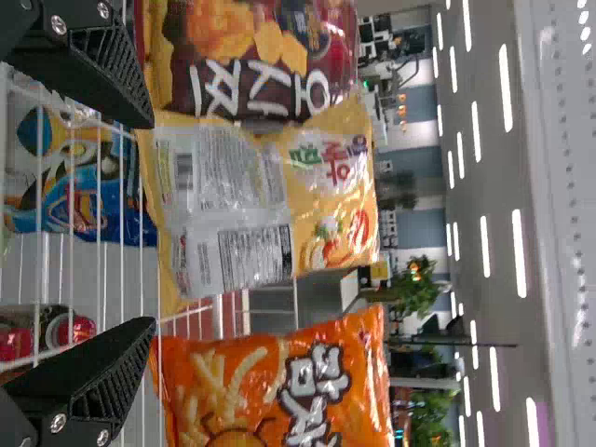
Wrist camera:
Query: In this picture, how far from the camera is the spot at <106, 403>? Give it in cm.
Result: 10.4 cm
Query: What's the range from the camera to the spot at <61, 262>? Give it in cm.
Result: 40.8 cm
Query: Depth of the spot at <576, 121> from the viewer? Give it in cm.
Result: 34.0 cm
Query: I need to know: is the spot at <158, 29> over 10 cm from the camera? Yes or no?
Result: yes
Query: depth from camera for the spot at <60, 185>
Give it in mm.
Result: 392 mm
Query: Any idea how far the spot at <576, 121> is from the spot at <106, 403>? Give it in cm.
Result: 41.9 cm
